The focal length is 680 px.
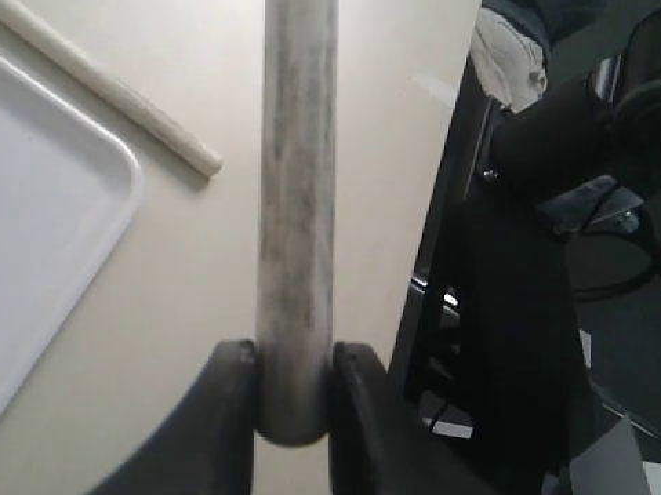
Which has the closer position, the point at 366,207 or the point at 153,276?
the point at 153,276

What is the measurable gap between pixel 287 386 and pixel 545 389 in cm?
41.6

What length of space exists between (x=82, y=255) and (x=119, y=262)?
1.9 centimetres

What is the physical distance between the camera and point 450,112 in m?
0.536

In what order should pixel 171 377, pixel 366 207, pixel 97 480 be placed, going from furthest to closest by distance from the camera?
pixel 366 207 → pixel 171 377 → pixel 97 480

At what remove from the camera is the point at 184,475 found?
0.076 meters

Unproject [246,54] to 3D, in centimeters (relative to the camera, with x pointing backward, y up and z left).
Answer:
(-43.8, 12.7, 5.5)

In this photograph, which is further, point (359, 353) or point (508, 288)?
point (508, 288)

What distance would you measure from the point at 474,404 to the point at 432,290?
0.083m

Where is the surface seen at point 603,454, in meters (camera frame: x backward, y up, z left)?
(-0.409, -0.118, -0.156)

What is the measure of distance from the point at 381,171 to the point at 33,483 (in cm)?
28.6

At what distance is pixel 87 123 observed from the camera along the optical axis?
0.351 m

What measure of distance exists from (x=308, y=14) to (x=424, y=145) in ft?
1.297

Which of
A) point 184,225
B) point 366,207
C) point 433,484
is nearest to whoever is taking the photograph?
point 433,484

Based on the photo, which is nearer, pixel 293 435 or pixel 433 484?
pixel 433 484

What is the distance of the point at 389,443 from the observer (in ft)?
0.281

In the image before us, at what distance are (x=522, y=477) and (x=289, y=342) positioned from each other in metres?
0.394

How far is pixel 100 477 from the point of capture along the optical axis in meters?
0.309

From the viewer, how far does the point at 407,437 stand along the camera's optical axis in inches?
3.44

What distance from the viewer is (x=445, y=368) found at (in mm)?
507

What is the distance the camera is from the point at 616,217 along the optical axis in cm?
50.9

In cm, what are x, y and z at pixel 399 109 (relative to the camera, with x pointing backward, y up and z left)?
(-50.4, 10.3, -5.1)

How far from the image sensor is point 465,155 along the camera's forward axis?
50.8 cm
